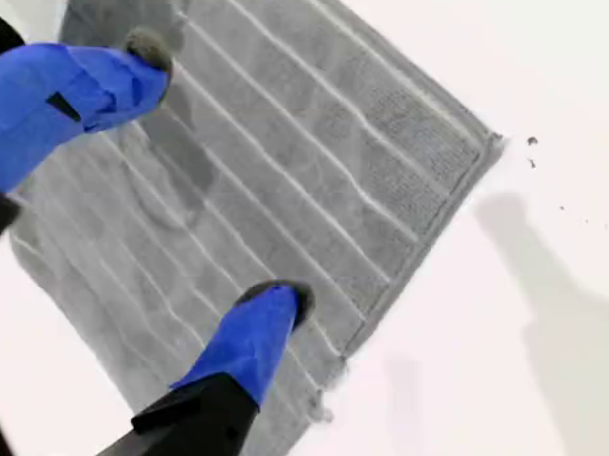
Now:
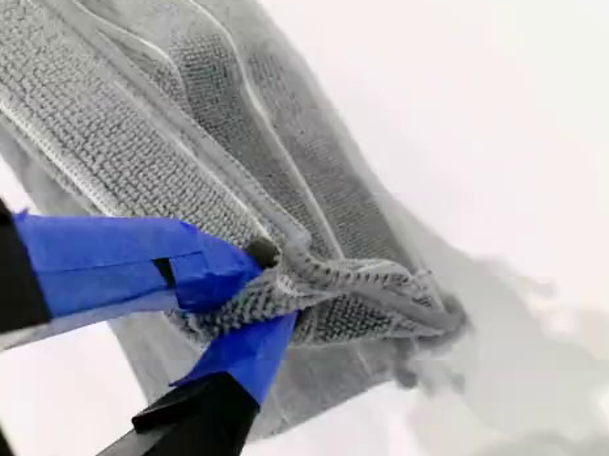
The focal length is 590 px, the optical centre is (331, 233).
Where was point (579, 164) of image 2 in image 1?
[538, 155]
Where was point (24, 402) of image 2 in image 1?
[127, 416]
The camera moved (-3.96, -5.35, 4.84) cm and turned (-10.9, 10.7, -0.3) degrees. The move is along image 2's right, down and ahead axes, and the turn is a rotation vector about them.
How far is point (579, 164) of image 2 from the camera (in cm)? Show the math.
Same point in image 1: (538, 155)
Lens distortion: small
With the camera's turn undone = (538, 155) rotated by (10.9, -10.7, 0.3) degrees = (427, 44)
Parallax in x = 427 - 579 = -152 px
Pixels from centre = 427 - 331 = 96 px
Depth = (focal length × move right - pixels from centre × move ahead) / parallax = (590 × (-3.96) - 96 × 4.84) / (-152) = (-2336.4 - 464.64) / (-152) = -2801.04 / (-152) = 18.4 cm
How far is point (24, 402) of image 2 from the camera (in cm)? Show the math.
Same point in image 1: (127, 416)
Lens distortion: small
With the camera's turn undone = (127, 416) rotated by (10.9, -10.7, 0.3) degrees = (4, 307)
Parallax in y = 307 - 402 = -95 px
Pixels from centre = 307 - 233 = 74 px
Depth = (focal length × move down - pixels from centre × move ahead) / parallax = (590 × (-5.35) - 74 × 4.84) / (-95) = (-3156.5 - 358.16) / (-95) = -3514.66 / (-95) = 37.0 cm
